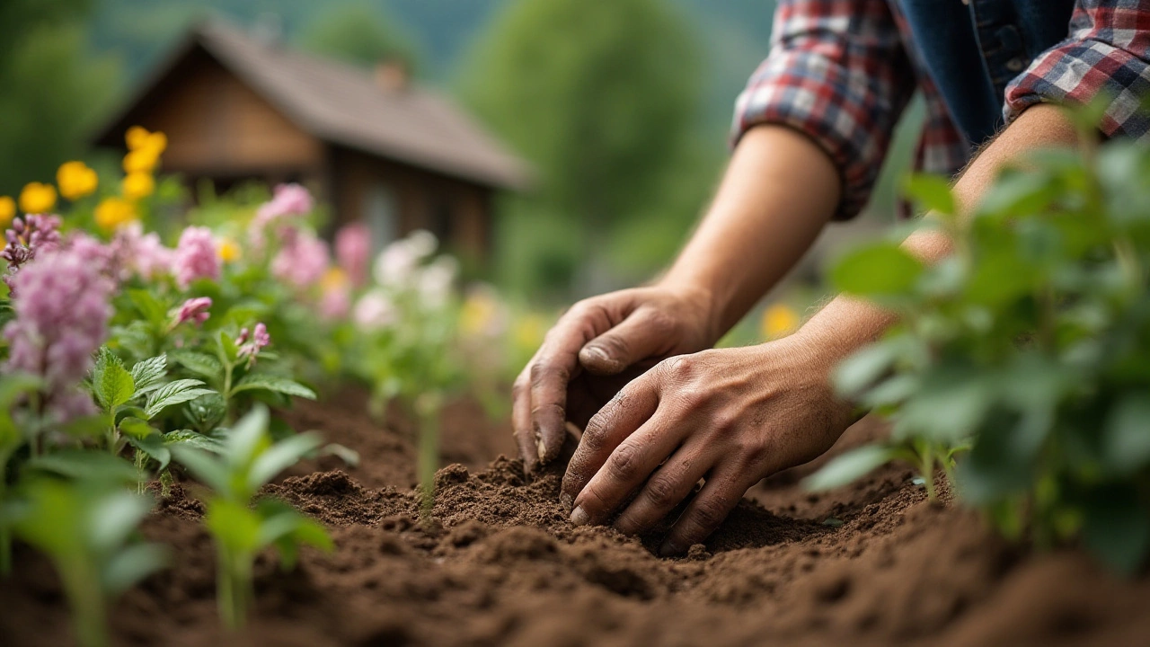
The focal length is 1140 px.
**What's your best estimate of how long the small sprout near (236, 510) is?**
0.110 m

